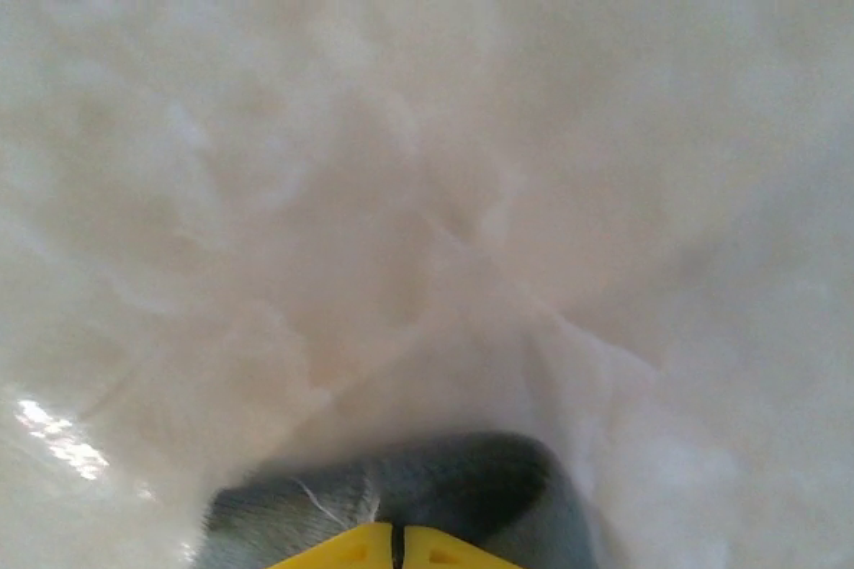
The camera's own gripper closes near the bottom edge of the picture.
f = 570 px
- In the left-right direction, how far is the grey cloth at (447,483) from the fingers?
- 9 mm right
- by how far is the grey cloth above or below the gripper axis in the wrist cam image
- 7 mm up
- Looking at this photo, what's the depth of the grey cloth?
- 101 mm
